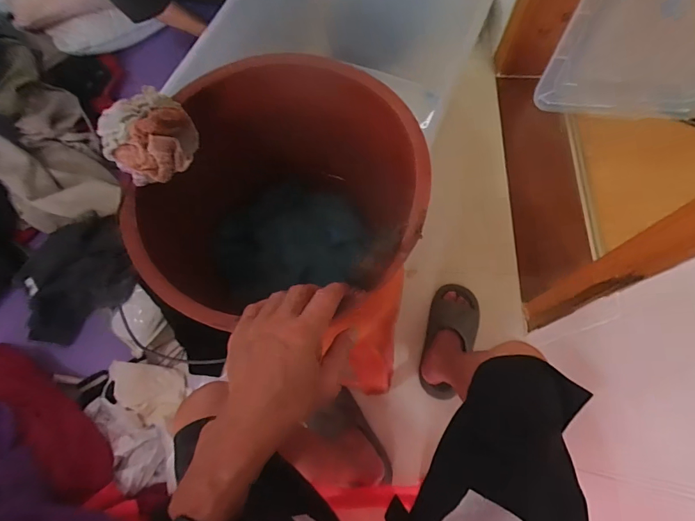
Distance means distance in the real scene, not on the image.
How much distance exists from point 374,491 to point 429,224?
2.186 ft

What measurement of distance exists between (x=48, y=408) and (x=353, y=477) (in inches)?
25.82

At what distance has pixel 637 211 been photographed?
1.357 meters

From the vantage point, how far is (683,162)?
132.2 cm

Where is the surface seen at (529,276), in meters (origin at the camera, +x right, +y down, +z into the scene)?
(0.497, 0.045, 1.109)

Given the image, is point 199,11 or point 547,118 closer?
point 199,11

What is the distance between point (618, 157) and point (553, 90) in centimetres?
31.8

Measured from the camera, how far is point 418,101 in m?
1.194

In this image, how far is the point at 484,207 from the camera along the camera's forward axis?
1185 millimetres

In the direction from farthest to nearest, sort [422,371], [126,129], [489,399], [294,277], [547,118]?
[547,118], [422,371], [294,277], [489,399], [126,129]

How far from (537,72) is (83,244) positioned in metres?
1.349

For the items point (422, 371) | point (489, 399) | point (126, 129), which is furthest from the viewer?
point (422, 371)

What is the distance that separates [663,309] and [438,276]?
58.1cm

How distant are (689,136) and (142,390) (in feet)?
5.787

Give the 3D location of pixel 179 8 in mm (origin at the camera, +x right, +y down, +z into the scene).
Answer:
(-447, -670, 1081)

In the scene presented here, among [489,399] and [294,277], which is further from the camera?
[294,277]

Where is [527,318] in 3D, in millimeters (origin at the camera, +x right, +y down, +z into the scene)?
(462, 149, 1046)

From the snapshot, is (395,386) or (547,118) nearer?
(395,386)

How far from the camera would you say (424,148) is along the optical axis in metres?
0.437

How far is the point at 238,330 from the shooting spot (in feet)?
1.163

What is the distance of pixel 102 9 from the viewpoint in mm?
1235

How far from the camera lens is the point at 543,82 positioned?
1219 mm

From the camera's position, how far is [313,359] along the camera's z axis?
13.16 inches
